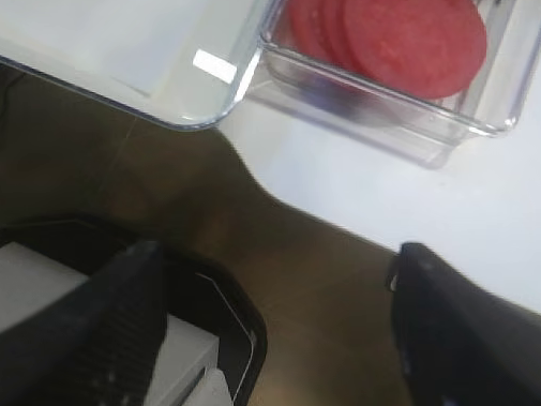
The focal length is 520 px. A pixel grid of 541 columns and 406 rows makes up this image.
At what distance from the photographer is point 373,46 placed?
26.0cm

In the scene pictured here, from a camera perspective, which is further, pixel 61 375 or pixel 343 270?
pixel 343 270

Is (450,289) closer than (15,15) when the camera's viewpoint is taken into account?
Yes

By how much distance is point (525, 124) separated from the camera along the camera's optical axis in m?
0.296

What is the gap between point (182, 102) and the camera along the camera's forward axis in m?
0.292

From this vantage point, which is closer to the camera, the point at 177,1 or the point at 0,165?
the point at 177,1

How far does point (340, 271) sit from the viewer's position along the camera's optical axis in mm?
1033

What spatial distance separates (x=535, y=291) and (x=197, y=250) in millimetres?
807

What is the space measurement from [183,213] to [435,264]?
0.965 m

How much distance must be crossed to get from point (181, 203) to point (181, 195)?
0.015 metres

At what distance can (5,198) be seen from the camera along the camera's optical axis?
3.474 ft

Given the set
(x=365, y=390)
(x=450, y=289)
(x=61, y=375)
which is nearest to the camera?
(x=61, y=375)

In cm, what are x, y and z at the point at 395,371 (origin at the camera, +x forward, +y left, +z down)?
(101.5, -23.9, 31.9)

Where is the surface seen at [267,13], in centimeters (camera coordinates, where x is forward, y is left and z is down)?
(25.6, 0.2, -9.4)

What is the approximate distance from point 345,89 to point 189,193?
31.81 inches

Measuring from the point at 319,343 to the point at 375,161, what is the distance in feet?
2.573

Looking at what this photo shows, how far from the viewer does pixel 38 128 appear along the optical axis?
1.069 m

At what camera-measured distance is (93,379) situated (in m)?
0.083

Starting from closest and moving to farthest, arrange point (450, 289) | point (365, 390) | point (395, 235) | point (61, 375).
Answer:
point (61, 375) → point (450, 289) → point (395, 235) → point (365, 390)

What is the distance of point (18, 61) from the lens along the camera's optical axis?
27.8 centimetres

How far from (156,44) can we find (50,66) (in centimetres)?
5.8

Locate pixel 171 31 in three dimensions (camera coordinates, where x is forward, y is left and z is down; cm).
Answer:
(29.7, 5.6, -9.8)

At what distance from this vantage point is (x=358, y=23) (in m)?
0.261
